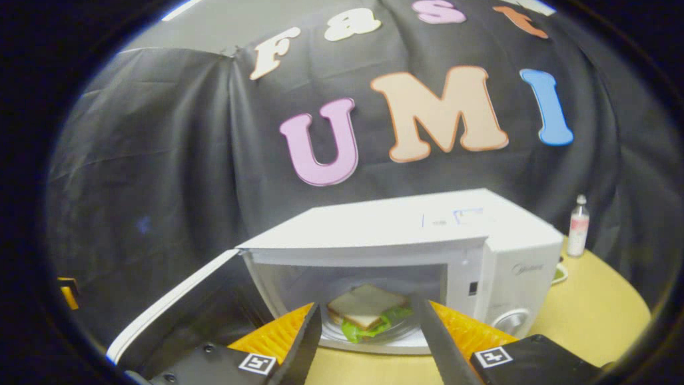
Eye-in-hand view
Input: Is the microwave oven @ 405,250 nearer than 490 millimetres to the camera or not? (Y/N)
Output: Y
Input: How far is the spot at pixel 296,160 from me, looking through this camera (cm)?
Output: around 77.3 centimetres
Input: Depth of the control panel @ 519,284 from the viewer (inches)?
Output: around 5.4 inches
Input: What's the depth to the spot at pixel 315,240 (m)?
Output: around 0.273 metres
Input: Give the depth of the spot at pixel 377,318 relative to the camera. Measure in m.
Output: around 0.323 metres
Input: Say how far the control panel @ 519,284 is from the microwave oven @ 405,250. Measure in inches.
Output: around 5.1 inches
